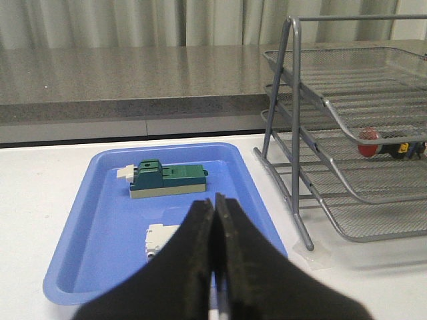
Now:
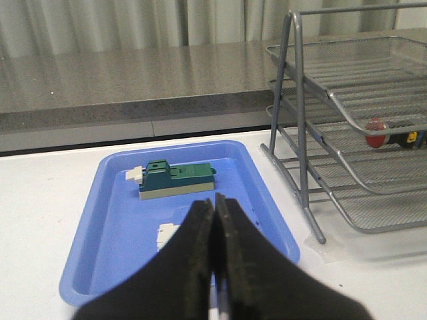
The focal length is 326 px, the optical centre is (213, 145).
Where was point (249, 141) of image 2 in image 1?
[243, 144]
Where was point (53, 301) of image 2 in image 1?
[36, 298]
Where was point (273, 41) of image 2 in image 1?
[271, 45]
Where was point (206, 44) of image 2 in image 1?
[204, 45]
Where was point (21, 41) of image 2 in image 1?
[17, 33]
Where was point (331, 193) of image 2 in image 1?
[321, 199]
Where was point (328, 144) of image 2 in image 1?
[321, 151]
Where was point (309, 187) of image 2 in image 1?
[300, 192]
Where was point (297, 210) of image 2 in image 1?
[286, 215]
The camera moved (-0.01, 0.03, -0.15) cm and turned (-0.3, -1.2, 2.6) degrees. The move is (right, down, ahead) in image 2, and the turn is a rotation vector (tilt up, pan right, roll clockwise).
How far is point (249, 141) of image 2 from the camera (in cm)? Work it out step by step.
Same point in image 1: (243, 144)
Lens distortion: small
Without the rotation = (243, 144) rotated by (0.3, 1.2, -2.6) degrees = (250, 141)
Shift in x = 250 - 249 = 1 px, too small to triangulate
Depth by eye: about 69.2 cm
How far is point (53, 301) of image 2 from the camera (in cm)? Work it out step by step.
Same point in image 1: (36, 298)
Lens distortion: small
Without the rotation = (36, 298) rotated by (0.3, 1.2, -2.6) degrees = (52, 302)
Shift in x = 52 - 53 = -1 px, too small to triangulate
Depth by eye: about 36.4 cm
